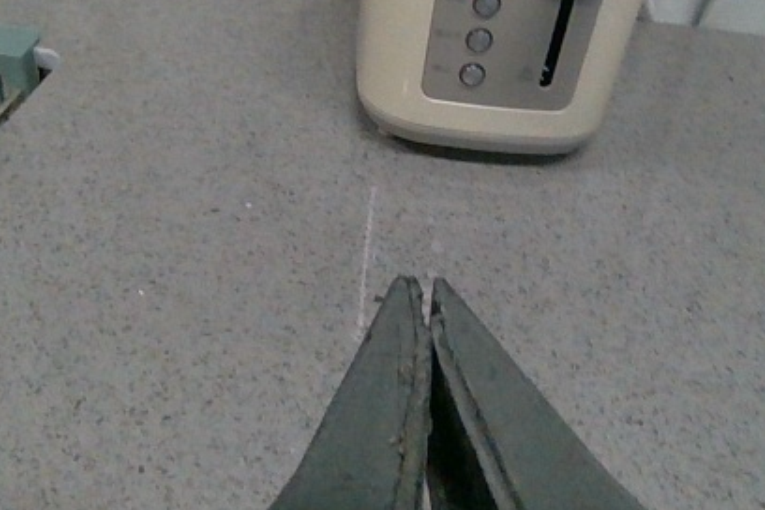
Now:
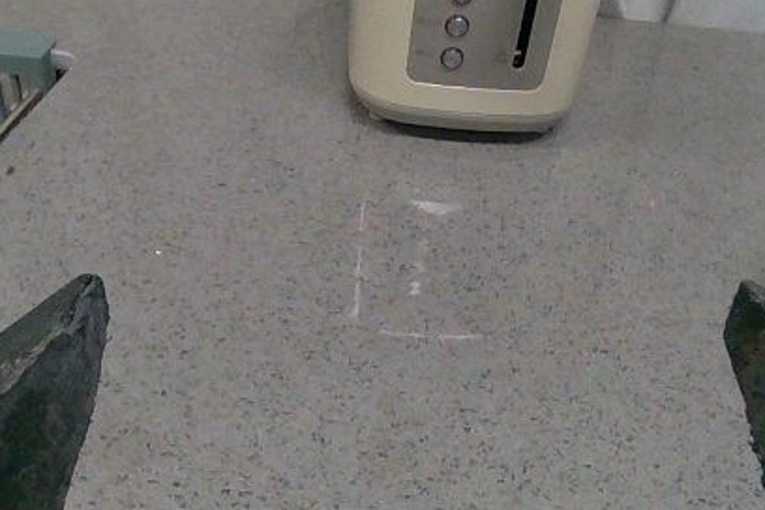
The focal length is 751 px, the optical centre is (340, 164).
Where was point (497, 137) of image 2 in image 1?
[517, 158]
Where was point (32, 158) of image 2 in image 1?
[7, 175]
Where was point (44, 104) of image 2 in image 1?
[23, 110]
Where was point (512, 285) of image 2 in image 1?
[535, 339]
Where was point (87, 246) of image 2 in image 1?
[62, 284]
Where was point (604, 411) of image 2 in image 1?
[641, 499]
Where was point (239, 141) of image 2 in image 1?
[234, 158]
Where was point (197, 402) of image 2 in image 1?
[179, 482]
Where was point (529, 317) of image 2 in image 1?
[554, 379]
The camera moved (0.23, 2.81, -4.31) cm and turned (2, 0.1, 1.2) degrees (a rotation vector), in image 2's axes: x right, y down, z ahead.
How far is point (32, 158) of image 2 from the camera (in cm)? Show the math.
Same point in image 1: (7, 175)
Lens distortion: small
Corrected for the turn = (7, 175) rotated by (-2, -0.1, -1.2) degrees = (6, 208)
Disparity in y = 208 - 158 = 50 px
Pixels from centre = 208 - 164 = 44 px
Depth = (focal length * move down - pixels from centre * move ahead) / disparity = (751 * 2.81 - 44 * (-4.31)) / 50 = (2110.31 - (-189.64)) / 50 = 2299.95 / 50 = 46.0 cm
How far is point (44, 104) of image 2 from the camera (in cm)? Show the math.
Same point in image 1: (23, 110)
Lens distortion: small
Corrected for the turn = (23, 110) rotated by (-2, -0.1, -1.2) degrees = (21, 143)
Disparity in y = 143 - 104 = 39 px
Pixels from centre = 143 - 164 = -21 px
Depth = (focal length * move down - pixels from centre * move ahead) / disparity = (751 * 2.81 - (-21) * (-4.31)) / 39 = (2110.31 - 90.51) / 39 = 2019.8 / 39 = 51.8 cm
